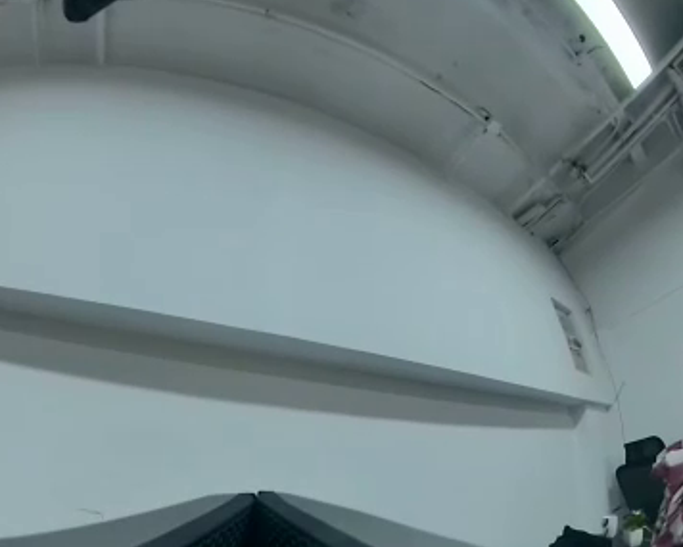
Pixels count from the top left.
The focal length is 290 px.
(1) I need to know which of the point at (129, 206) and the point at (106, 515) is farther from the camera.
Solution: the point at (129, 206)
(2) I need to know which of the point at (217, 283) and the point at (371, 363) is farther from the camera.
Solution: the point at (371, 363)
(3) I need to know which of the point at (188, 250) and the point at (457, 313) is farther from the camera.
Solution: the point at (457, 313)
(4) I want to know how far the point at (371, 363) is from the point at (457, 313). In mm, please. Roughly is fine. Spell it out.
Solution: four hundred ninety-six millimetres
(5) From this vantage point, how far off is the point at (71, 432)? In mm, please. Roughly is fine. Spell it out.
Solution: four hundred twenty-eight millimetres
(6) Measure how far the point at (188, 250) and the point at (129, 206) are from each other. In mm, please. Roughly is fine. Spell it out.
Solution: two hundred fifty-nine millimetres
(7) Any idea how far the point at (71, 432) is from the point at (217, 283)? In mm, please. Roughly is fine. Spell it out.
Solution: five hundred fifty-six millimetres
